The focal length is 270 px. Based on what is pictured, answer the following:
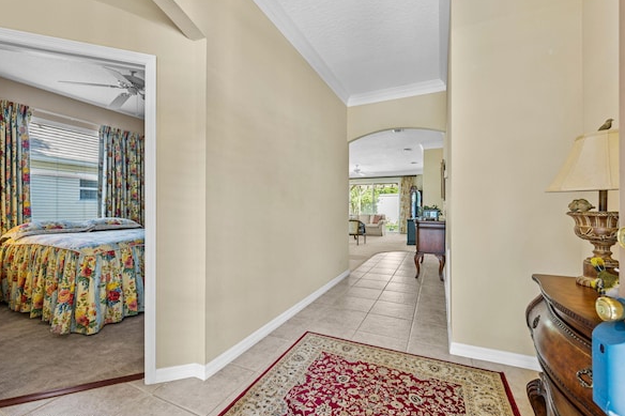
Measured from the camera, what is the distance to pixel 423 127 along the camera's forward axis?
3.77 metres

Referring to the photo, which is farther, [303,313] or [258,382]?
[303,313]

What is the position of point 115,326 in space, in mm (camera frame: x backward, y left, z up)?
(-2488, 1885, -1138)

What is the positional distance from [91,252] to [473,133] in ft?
11.2

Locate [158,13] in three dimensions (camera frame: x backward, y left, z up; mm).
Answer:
(-1749, 999, 1263)

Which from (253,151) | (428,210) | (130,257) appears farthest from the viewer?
(428,210)

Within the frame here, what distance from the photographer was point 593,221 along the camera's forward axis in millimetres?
1020

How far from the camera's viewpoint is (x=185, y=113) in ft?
5.77

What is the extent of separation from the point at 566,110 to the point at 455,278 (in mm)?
1377

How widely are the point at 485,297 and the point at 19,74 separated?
5.50 metres

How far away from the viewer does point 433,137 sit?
6.32m

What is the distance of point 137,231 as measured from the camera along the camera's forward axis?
3292 mm

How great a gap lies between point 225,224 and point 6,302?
321cm

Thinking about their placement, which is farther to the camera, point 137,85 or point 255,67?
point 137,85

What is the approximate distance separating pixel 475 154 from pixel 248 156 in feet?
5.78

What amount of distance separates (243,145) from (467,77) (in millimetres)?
1795

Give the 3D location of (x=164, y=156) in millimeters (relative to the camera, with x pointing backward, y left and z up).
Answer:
(-1719, 960, 330)

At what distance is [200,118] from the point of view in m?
1.75

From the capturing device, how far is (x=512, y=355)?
6.26 ft

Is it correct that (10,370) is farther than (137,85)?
No

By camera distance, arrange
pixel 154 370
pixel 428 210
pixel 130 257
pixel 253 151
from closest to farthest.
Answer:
pixel 154 370 → pixel 253 151 → pixel 130 257 → pixel 428 210

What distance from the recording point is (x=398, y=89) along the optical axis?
3844mm

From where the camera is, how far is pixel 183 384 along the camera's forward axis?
167 cm
